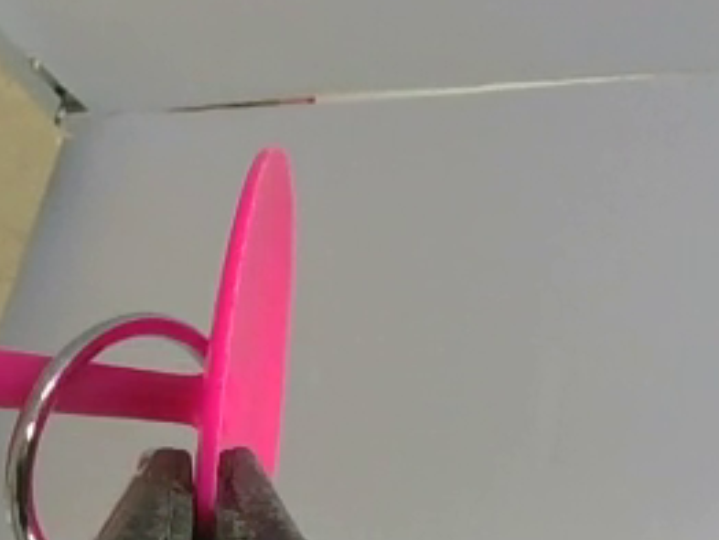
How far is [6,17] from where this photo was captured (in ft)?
2.085

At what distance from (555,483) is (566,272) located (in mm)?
112

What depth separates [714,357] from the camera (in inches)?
20.61

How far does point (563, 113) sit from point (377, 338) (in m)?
0.161

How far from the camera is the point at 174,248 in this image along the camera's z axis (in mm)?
654

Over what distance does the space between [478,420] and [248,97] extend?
26.5 cm

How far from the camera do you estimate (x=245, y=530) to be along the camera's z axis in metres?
0.104

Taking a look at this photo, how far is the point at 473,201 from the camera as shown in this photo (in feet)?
1.989

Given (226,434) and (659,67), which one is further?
(659,67)

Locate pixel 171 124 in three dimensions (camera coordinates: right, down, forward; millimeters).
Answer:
(-124, -95, 703)

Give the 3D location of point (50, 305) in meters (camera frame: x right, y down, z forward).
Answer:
(-0.191, 0.022, 0.648)

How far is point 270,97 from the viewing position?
2.232 ft

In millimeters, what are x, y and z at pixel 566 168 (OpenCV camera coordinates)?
(108, -53, 597)

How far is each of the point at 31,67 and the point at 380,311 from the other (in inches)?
10.88

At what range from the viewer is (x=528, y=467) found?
52.5cm

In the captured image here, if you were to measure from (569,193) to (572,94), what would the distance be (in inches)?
2.50

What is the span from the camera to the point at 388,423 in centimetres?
55.7

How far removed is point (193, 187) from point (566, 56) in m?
0.232

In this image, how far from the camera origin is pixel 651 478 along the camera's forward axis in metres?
0.505
